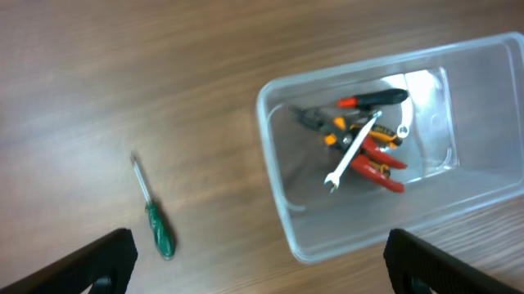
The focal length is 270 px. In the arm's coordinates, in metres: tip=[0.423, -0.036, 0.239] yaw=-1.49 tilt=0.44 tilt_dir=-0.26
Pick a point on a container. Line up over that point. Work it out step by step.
Container: pixel (457, 118)
Going straight down, the gripper lands at: (231, 165)
Gap right in the image ≈ 0.335 m
Gap up in the image ≈ 0.069 m
Image right, in the arm's axes = (cos(yaw), sin(yaw)) = (cos(-1.49), sin(-1.49)) = (0.081, -0.997)
Image up, in the arm's axes = (-sin(yaw), cos(yaw)) = (0.997, 0.081)
Move = gap right × image right + gap up × image up = 0.335 × (0.081, -0.997) + 0.069 × (0.997, 0.081) = (0.096, -0.328) m
New position = tip + move = (0.423, -0.036) + (0.096, -0.328) = (0.519, -0.364) m
Distance to move = √(0.096² + (-0.328)²) = 0.342 m
Lined up before moving (within 0.02 m)? 0.342 ≥ 0.02, so no
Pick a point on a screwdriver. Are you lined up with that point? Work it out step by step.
Screwdriver: pixel (164, 239)
Going straight down, the gripper lands at: (231, 165)
Gap right in the image ≈ -0.080 m
Gap up in the image ≈ -0.088 m
Image right, in the arm's axes = (cos(yaw), sin(yaw)) = (cos(-1.49), sin(-1.49)) = (0.081, -0.997)
Image up, in the arm's axes = (-sin(yaw), cos(yaw)) = (0.997, 0.081)
Move = gap right × image right + gap up × image up = -0.080 × (0.081, -0.997) + (-0.088) × (0.997, 0.081) = (-0.094, 0.073) m
New position = tip + move = (0.423, -0.036) + (-0.094, 0.073) = (0.329, 0.037) m
Distance to move = √((-0.094)² + 0.073²) = 0.119 m
Lined up (within 0.02 m)? 0.119 ≥ 0.02, so no
